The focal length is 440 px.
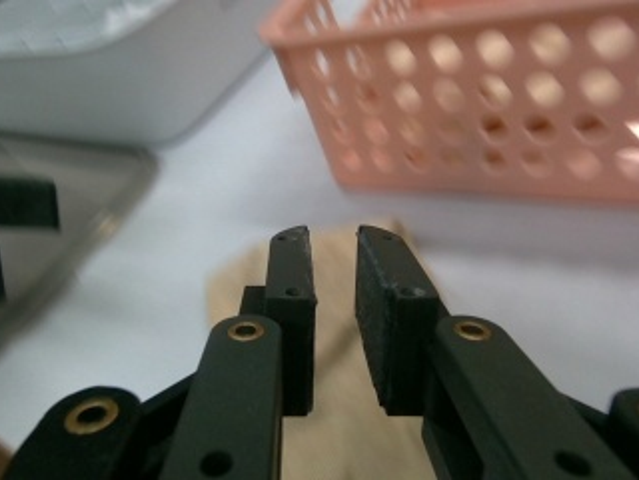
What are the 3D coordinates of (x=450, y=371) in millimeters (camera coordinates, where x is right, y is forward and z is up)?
(19, 66, -20)

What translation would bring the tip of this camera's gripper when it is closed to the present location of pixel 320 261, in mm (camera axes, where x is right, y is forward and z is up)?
(-3, 65, -2)

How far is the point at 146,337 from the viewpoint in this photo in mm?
187

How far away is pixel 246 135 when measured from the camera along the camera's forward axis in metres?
0.277

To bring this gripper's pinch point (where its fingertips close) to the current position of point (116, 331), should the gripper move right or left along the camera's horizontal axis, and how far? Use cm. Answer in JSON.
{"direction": "left", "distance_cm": 9.6}

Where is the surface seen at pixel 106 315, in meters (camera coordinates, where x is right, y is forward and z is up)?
(-0.102, 0.203, -0.036)

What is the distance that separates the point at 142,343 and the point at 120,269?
0.054 meters

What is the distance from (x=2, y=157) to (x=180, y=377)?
1.020 feet

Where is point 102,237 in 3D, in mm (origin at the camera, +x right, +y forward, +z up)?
(-124, 243, 2)

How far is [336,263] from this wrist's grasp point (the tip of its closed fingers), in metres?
0.063

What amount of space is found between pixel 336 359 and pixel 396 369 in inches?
2.84

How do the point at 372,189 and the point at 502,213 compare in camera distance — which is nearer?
the point at 502,213

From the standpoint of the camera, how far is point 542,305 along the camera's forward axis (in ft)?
0.495

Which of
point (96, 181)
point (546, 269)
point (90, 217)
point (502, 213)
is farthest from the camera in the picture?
point (96, 181)

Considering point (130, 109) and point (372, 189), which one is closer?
point (372, 189)

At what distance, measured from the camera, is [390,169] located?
0.632ft

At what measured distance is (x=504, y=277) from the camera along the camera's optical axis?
0.531 feet

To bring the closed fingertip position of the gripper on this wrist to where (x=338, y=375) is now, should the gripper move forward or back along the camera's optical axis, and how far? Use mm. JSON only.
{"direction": "forward", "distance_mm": 29}

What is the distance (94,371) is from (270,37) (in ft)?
0.510

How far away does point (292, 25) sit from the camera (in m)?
0.177

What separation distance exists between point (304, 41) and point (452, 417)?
13.4cm

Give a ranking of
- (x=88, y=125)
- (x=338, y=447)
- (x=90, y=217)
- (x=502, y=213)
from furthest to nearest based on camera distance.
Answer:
(x=88, y=125), (x=90, y=217), (x=502, y=213), (x=338, y=447)

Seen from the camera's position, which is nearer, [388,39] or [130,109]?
[388,39]

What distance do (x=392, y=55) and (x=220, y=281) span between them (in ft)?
0.377

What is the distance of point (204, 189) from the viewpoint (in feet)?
0.822

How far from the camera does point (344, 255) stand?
0.177 meters

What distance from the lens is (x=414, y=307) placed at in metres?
0.073
